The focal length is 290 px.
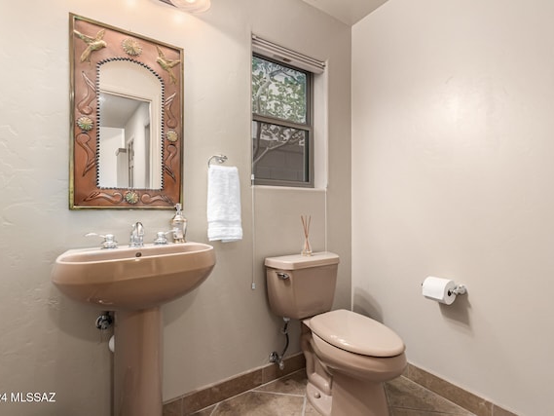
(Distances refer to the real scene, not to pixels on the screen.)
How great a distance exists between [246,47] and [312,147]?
77 centimetres

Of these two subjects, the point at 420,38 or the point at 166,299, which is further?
the point at 420,38

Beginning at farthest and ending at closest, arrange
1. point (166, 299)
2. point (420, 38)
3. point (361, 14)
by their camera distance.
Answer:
point (361, 14), point (420, 38), point (166, 299)

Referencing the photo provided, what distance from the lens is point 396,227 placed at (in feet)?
6.06

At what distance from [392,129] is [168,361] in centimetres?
183

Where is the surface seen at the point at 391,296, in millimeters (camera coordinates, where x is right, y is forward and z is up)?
(740, 1869, -568)

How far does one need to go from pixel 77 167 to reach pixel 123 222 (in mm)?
288

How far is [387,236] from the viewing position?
6.24 ft

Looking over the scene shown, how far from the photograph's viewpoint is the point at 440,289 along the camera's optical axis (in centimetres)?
148

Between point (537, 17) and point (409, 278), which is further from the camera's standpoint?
point (409, 278)

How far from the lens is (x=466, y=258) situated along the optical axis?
1.51 m

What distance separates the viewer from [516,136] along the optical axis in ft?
4.36

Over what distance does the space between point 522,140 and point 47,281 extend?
2.12 metres

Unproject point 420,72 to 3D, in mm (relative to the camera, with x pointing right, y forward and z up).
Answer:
(844, 1710, 797)

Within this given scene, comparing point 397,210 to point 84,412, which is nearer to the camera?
point 84,412

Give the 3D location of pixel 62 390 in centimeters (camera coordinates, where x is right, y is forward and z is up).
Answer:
(-86, 121, -74)

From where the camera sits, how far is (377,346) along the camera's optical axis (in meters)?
1.21

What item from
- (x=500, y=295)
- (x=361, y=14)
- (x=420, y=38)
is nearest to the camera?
(x=500, y=295)

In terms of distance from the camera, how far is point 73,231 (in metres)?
1.23

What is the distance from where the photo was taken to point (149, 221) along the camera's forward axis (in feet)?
4.57

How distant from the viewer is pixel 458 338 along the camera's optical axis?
60.4 inches

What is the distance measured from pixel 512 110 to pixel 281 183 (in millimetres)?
1256

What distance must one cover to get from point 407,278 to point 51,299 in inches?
70.8
